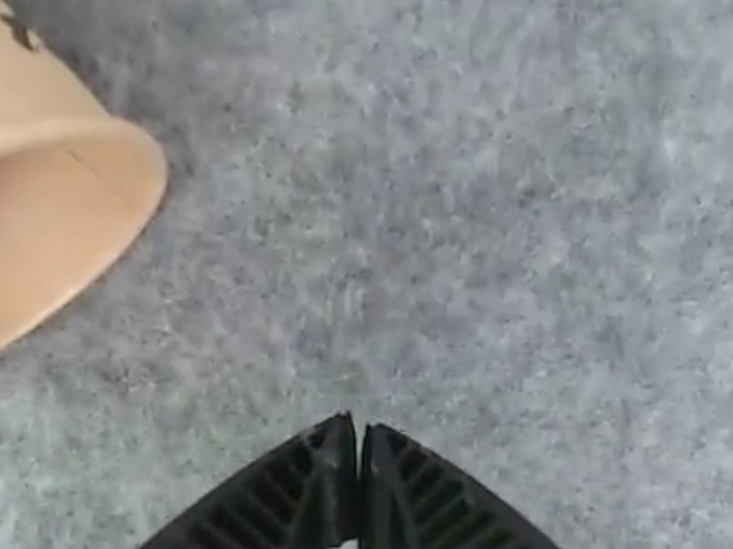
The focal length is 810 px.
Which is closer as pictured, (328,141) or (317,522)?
(317,522)

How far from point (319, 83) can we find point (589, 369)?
7.4cm

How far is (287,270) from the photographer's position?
153 mm

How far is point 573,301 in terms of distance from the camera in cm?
15.2

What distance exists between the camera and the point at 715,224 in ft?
0.50

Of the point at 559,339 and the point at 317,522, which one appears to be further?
the point at 559,339

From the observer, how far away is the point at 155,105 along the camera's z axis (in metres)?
0.15

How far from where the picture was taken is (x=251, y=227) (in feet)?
0.50

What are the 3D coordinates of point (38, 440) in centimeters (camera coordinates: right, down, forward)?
(-6.0, 3.1, 15.2)

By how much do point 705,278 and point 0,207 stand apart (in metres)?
0.13

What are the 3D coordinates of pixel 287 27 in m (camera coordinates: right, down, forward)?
(-0.014, -0.045, 0.152)

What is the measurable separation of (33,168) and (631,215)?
4.31 inches

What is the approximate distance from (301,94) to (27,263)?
5.7cm

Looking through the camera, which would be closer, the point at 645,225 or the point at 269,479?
the point at 269,479

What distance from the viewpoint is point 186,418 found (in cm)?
15.3

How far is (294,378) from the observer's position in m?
0.15

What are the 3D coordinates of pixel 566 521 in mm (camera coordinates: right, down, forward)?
(39, 48, 153)

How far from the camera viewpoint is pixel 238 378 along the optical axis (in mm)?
152

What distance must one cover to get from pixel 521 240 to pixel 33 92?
0.09m

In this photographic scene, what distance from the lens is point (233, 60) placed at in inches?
5.98
